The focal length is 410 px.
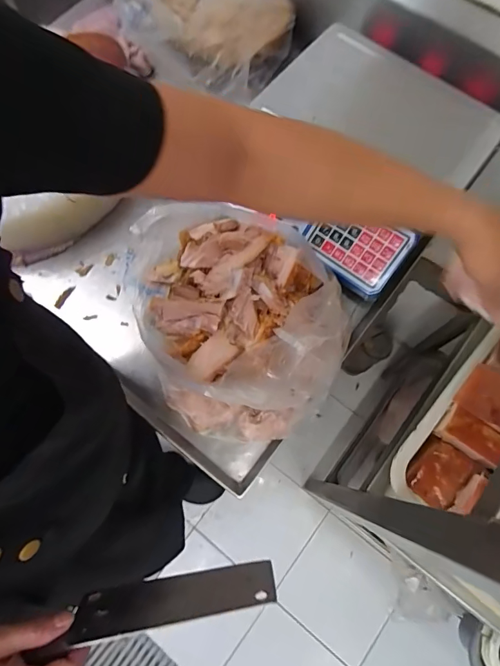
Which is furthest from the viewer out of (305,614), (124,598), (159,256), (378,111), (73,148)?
(305,614)

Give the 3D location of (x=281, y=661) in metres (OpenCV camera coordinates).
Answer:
(0.092, 0.964, 1.195)

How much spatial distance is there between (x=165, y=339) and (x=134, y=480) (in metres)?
0.21

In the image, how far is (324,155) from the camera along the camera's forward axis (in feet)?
1.17

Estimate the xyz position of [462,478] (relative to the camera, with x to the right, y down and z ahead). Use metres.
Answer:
(0.280, 0.192, 0.537)

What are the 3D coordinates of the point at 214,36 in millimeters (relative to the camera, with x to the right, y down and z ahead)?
(-57, -485, 666)

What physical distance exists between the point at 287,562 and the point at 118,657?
571mm

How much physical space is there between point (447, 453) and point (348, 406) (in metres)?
0.87

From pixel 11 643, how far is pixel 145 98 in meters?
0.43

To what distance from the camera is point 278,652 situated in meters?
1.21

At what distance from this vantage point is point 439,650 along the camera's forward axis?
1.18 meters

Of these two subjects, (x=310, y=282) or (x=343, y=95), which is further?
(x=343, y=95)

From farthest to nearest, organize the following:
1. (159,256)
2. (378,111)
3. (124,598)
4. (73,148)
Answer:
(378,111)
(159,256)
(124,598)
(73,148)

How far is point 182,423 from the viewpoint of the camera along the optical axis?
1.752 ft

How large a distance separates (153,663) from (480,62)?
1636mm

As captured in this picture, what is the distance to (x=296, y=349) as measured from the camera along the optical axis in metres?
0.39

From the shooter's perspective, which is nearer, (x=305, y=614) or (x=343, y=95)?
(x=343, y=95)

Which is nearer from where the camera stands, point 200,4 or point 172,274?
point 172,274

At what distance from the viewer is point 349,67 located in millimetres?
628

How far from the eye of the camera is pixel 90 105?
303 mm

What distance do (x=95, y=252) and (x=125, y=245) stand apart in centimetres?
5.0

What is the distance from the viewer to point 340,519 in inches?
52.25

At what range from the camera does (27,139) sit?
336 millimetres
